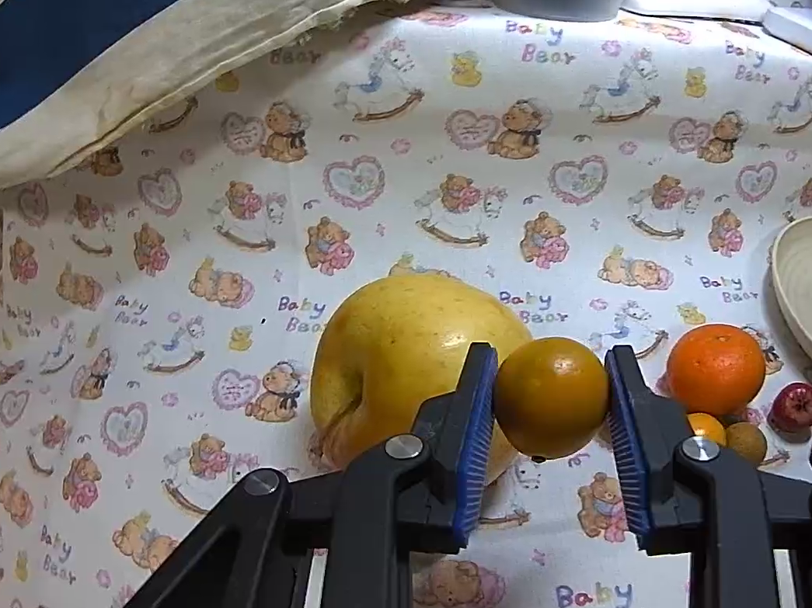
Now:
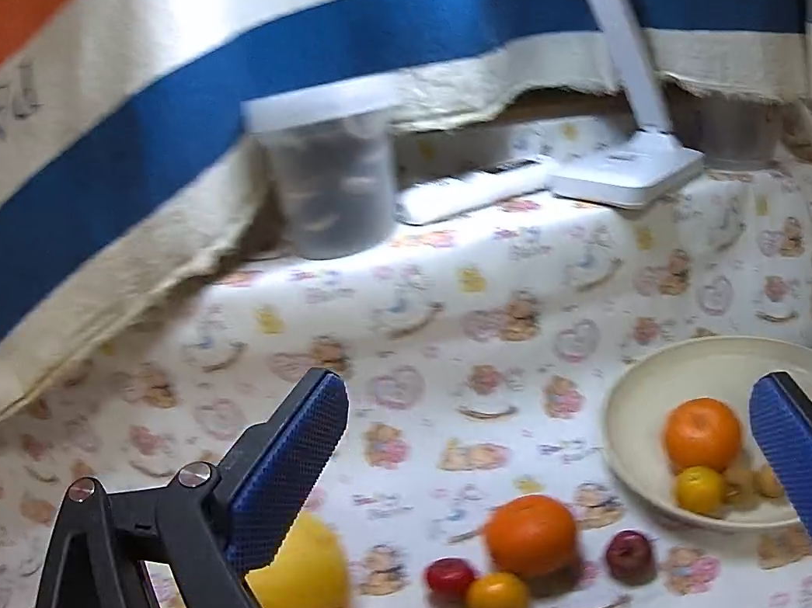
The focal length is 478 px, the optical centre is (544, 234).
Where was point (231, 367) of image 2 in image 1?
[395, 119]
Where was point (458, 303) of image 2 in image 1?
[674, 103]
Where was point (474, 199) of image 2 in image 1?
[696, 8]
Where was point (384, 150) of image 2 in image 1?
out of view
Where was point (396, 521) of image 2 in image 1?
[550, 328]
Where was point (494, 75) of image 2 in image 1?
out of view
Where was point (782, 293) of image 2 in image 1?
out of view
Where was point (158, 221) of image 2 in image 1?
out of view
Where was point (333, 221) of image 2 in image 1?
out of view
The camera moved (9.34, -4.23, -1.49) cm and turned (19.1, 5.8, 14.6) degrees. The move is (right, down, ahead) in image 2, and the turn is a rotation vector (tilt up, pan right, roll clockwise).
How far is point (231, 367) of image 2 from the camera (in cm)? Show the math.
In image 1: (395, 119)
Lens distortion: too large to triangulate
Depth by eye ≈ 24.8 cm
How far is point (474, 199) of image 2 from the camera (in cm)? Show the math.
In image 1: (696, 8)
Lens distortion: too large to triangulate
Depth by eye ≈ 34.3 cm
